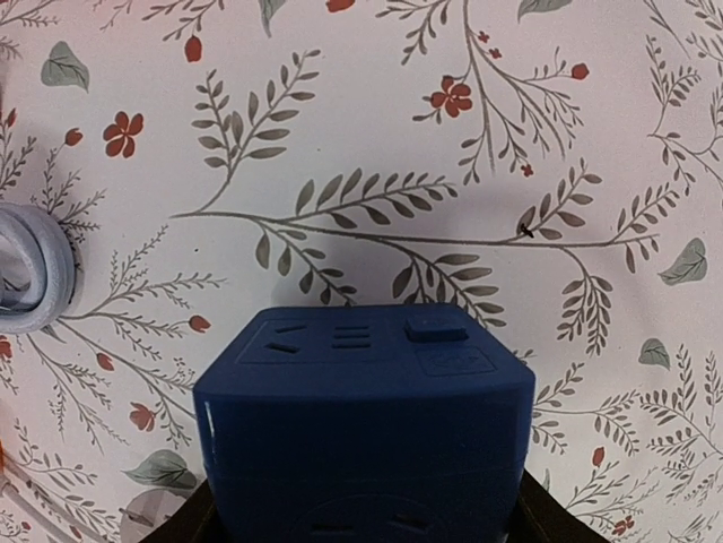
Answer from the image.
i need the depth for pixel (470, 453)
I'd estimate 5.8 centimetres.
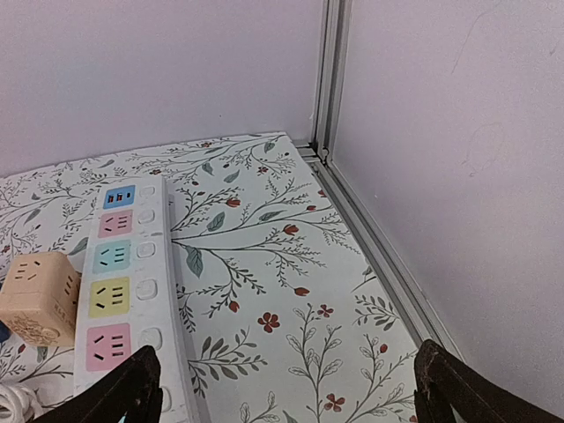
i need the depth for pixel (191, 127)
I'd estimate 42.6 centimetres.
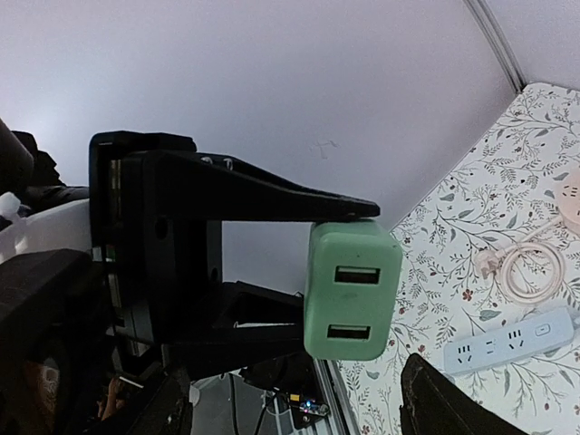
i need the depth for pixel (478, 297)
I'd estimate 37.9 centimetres.
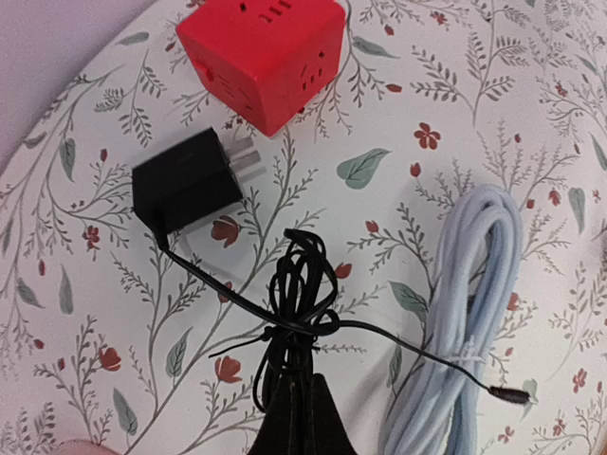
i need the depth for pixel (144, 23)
I'd estimate 19.6 centimetres.
